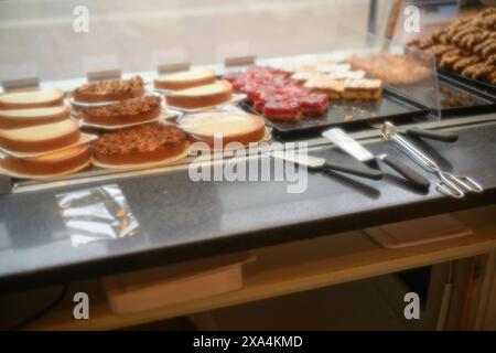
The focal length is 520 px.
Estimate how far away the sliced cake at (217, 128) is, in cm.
120.8
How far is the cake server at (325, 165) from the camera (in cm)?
107.1
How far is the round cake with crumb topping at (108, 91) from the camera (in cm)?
133.3
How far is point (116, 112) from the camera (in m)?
1.229
